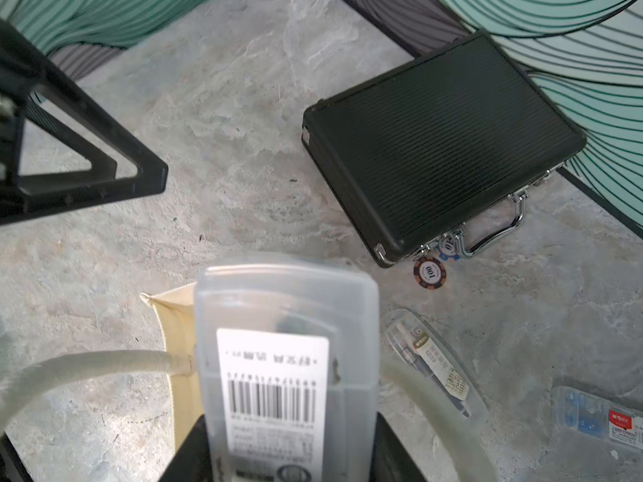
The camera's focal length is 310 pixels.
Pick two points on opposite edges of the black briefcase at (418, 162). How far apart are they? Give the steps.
Actual size ≈ 30.2 cm
Edges: (344, 209), (538, 89)
Size in the image = sqrt((538 - 344)^2 + (209 - 89)^2) = 228 px
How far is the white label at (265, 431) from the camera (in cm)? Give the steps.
Actual size ≈ 2.3 cm
Edges: (226, 430), (323, 433)
Size in the image = sqrt((323 - 226)^2 + (433 - 430)^2) = 97 px
Depth = focal length * actual size / size in the image = 310 * 2.3 / 97 = 7.4 cm
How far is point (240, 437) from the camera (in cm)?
7.4
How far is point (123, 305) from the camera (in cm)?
35.8
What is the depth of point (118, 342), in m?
0.345
